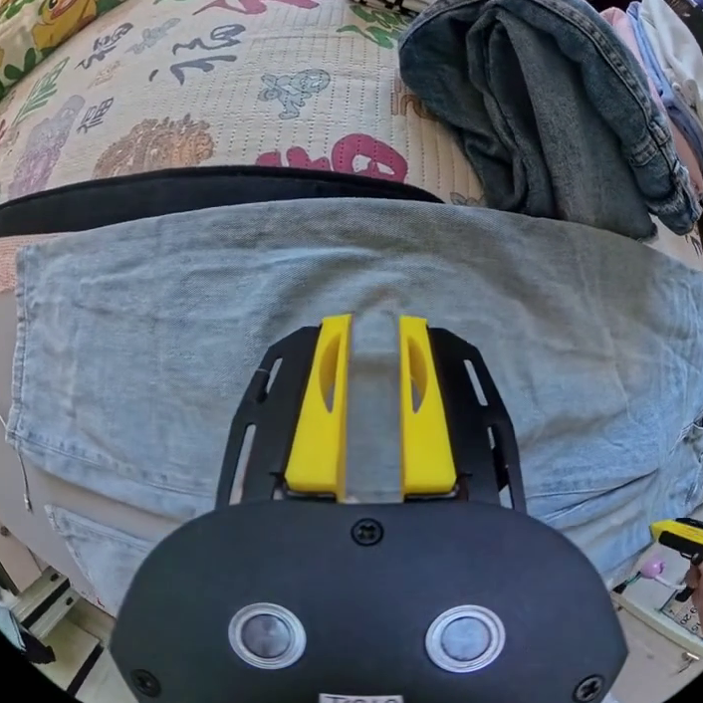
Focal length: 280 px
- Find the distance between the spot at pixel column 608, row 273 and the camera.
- 8.4 in.
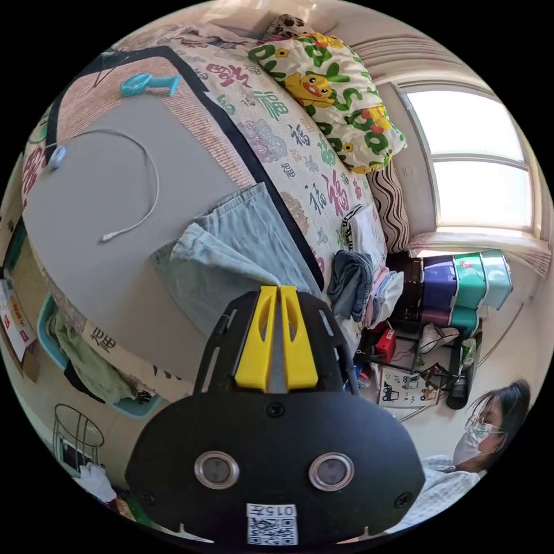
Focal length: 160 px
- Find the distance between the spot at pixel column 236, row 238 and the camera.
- 15.1 in.
